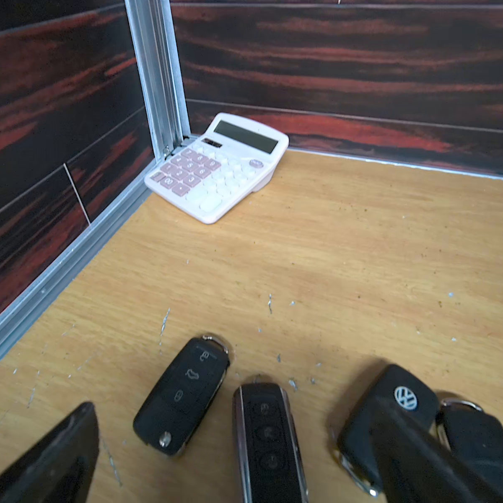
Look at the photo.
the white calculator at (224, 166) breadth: 14.6 cm
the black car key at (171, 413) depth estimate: 16.4 cm
